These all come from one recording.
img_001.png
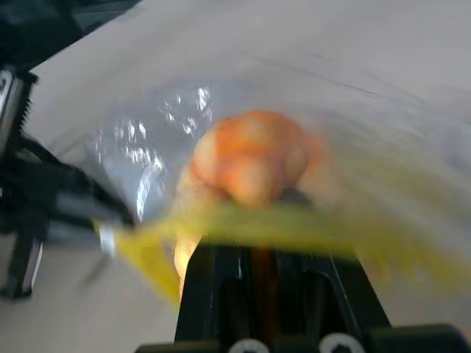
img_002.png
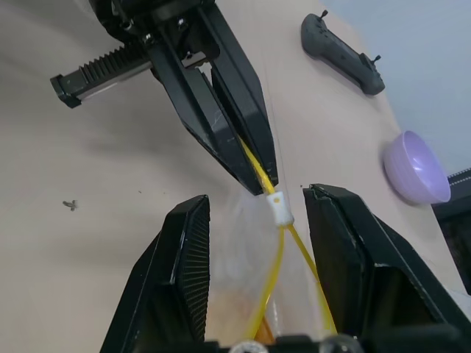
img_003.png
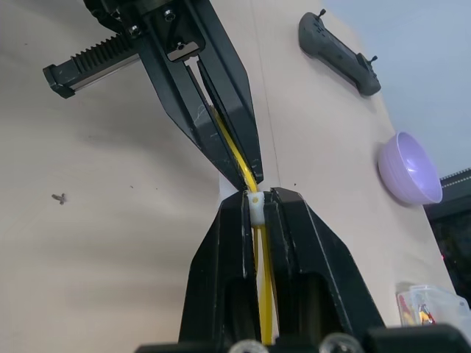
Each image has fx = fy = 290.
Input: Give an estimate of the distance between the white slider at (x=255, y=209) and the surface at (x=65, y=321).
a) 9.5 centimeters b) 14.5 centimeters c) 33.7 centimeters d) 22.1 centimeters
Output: b)
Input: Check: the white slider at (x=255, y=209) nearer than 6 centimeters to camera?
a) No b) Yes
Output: a)
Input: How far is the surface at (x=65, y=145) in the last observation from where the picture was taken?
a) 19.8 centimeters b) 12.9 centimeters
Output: a)
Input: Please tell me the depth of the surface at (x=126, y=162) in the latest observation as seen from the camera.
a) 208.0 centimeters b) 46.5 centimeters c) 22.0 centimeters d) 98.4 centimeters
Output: c)
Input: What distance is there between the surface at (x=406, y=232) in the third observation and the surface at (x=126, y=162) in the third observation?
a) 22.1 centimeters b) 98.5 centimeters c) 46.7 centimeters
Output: c)
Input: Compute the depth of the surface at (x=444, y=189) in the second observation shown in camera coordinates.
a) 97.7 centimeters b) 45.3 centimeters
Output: b)
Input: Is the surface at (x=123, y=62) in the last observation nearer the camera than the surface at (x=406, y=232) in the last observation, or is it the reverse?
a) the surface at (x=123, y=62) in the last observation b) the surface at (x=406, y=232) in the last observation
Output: a)
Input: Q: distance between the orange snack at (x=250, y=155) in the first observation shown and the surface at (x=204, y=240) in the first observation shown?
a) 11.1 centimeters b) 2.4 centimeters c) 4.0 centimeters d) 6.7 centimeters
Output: b)
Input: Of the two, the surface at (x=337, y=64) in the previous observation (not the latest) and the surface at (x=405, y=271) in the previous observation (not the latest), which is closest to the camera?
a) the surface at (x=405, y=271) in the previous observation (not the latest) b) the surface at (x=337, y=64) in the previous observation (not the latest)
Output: a)
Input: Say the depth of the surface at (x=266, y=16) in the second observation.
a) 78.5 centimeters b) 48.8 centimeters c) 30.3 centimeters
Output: b)
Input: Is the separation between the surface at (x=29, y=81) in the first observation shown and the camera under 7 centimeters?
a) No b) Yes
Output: a)
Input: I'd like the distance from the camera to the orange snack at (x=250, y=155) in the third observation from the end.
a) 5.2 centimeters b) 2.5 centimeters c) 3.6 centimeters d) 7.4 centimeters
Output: d)
